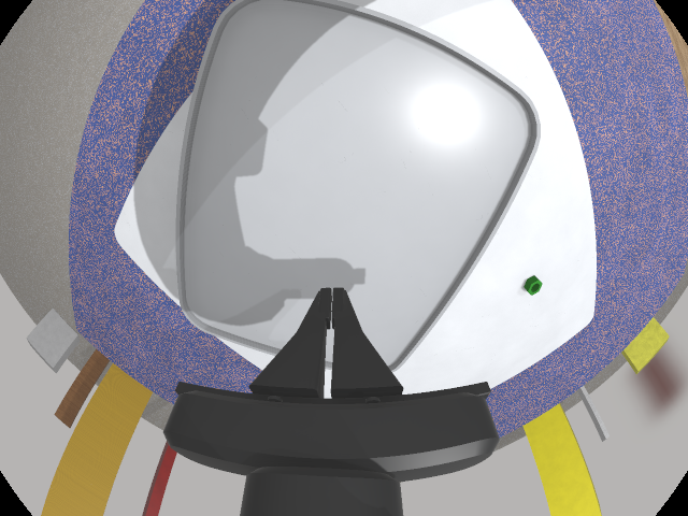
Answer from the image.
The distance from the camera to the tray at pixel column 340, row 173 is 5.9 inches.
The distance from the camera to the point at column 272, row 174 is 6.0 inches.
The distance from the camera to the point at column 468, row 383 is 10.9 inches.
